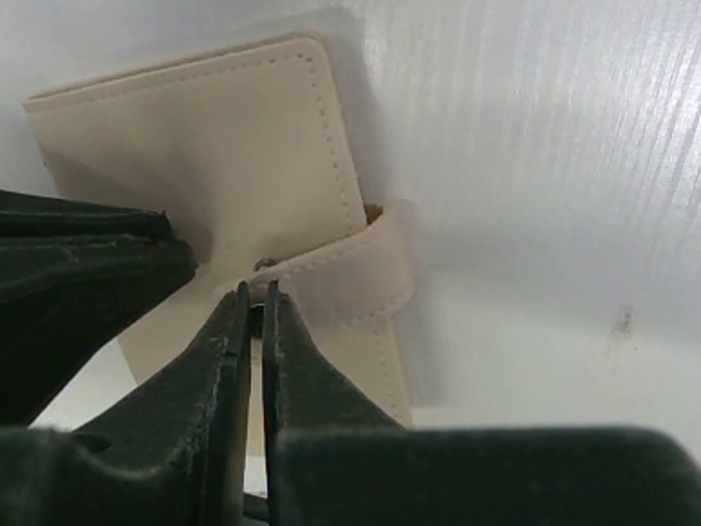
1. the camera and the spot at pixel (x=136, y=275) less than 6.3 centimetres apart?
nope
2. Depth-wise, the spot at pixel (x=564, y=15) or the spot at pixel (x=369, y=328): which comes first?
the spot at pixel (x=564, y=15)
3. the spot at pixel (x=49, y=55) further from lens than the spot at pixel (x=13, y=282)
yep
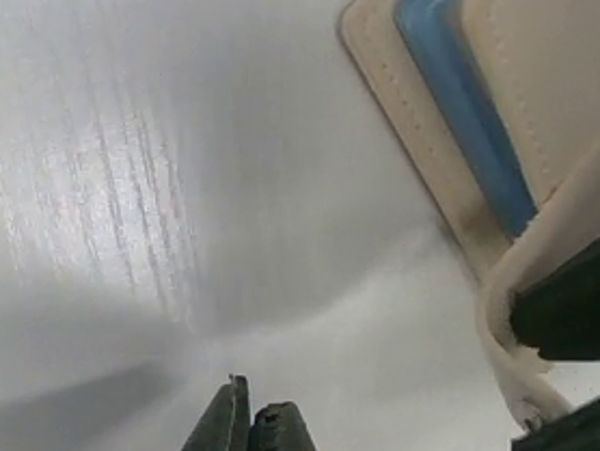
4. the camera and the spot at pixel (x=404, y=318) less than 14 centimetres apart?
nope
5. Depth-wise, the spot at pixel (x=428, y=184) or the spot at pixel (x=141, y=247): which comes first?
the spot at pixel (x=141, y=247)
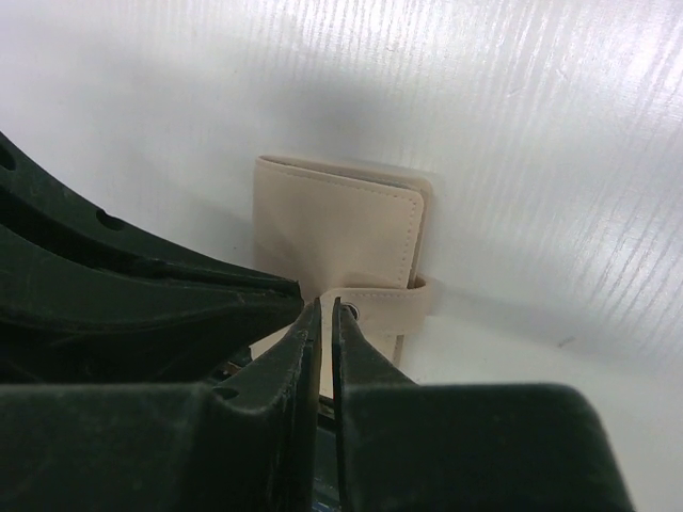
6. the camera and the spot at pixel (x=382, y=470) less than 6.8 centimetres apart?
yep
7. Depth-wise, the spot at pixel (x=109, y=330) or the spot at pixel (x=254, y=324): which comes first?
the spot at pixel (x=109, y=330)
